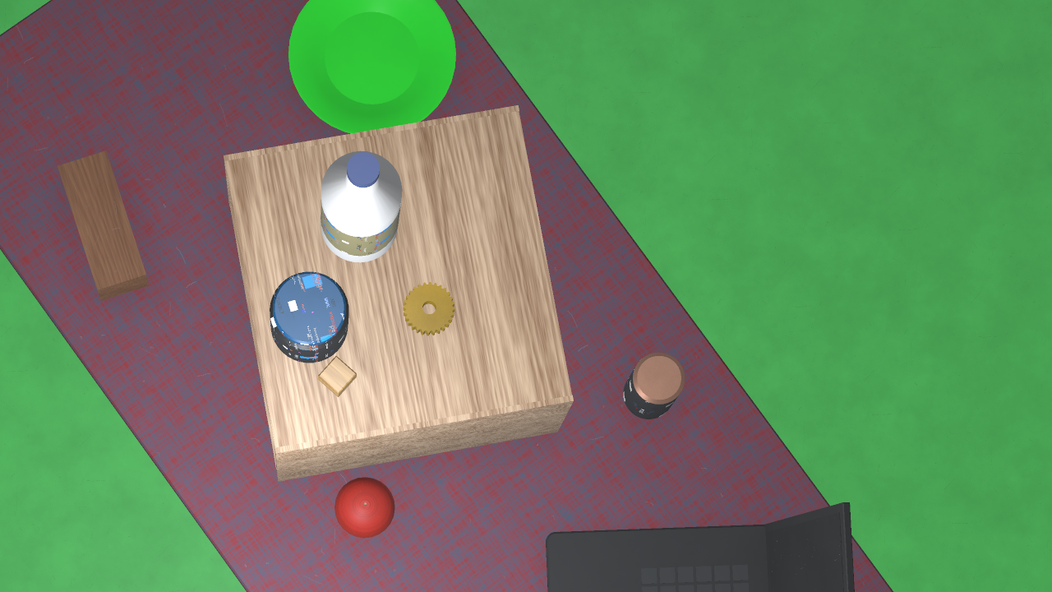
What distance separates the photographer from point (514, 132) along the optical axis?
3.971m

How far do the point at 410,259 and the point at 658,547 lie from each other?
0.445 metres

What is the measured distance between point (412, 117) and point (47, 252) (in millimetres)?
406

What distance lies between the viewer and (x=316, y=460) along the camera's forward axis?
403.9cm

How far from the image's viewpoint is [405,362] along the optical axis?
154.75 inches

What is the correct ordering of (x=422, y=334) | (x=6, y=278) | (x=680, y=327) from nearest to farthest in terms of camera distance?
1. (x=422, y=334)
2. (x=680, y=327)
3. (x=6, y=278)

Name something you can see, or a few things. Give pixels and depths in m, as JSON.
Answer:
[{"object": "block", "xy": [103, 225], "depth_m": 4.121}]

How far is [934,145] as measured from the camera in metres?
4.991

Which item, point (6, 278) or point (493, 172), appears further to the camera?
point (6, 278)

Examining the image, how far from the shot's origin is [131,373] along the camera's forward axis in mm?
4173

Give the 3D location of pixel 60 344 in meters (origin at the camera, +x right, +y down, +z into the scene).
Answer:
(-0.568, 0.059, 4.895)

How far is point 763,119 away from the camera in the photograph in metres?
4.984

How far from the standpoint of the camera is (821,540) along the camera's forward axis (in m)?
4.025

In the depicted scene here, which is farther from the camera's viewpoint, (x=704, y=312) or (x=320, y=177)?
(x=704, y=312)

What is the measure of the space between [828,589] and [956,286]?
3.384ft

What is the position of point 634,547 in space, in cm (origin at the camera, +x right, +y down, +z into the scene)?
(11.3, 26.0, 416.1)

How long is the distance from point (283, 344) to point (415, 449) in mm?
290

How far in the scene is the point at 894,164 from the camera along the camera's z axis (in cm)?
498.5
